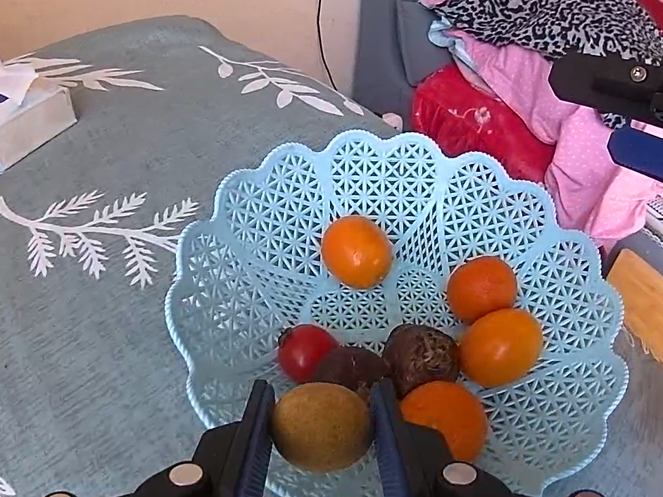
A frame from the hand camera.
[request] If this photo were printed across a two-page spread, which page would the tissue box at (3, 133) be on, left or right?
[reply] left
[request] Say someone nudges the tissue box at (3, 133) straight away from the middle of the picture. Would it slide left or right?
[reply] left
